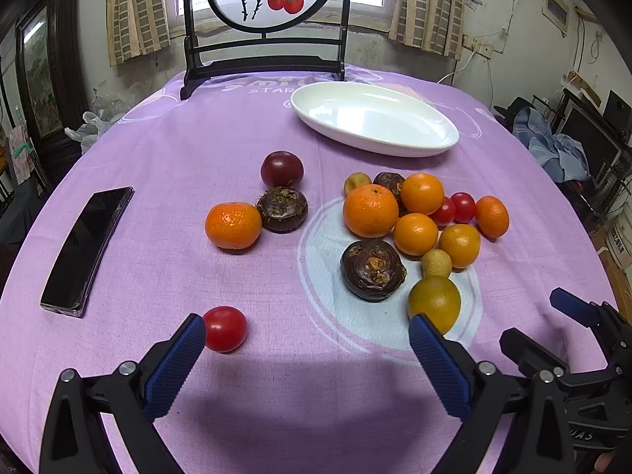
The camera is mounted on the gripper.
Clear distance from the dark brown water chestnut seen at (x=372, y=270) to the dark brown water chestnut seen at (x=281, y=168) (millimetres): 81
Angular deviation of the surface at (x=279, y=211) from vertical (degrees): 76
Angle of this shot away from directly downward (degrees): 38
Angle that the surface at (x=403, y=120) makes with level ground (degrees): 4
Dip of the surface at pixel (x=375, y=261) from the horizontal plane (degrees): 7
